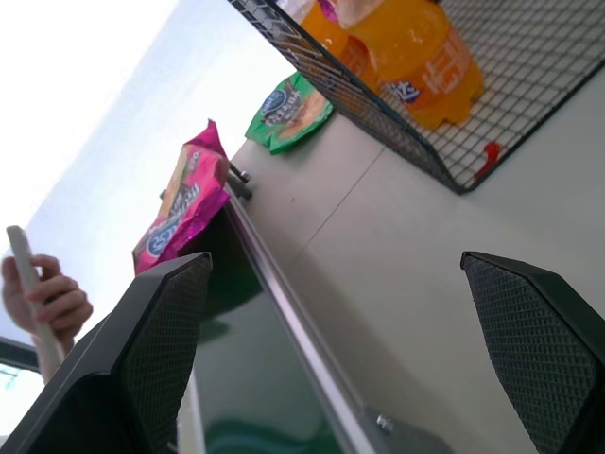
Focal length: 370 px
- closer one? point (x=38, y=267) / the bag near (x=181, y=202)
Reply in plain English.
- In the depth comparison of point (x=38, y=267) and the bag near (x=181, y=202), the closer one is the bag near (x=181, y=202).
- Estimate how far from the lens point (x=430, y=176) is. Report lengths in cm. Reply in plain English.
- In this image, the depth of point (x=430, y=176) is roughly 28.9cm.
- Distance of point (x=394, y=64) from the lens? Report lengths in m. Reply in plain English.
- Point (x=394, y=64) appears at a camera distance of 0.266m.
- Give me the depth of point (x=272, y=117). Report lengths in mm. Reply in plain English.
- The z-distance from the camera to point (x=272, y=117) is 578mm.
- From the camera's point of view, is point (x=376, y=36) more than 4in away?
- Yes
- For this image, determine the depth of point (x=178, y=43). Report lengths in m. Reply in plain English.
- From where the picture was taken, point (x=178, y=43) is about 0.751m away.
